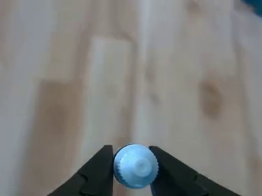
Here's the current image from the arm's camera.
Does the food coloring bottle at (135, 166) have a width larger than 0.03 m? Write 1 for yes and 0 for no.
0
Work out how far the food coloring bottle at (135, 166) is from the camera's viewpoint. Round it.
0.08 m.
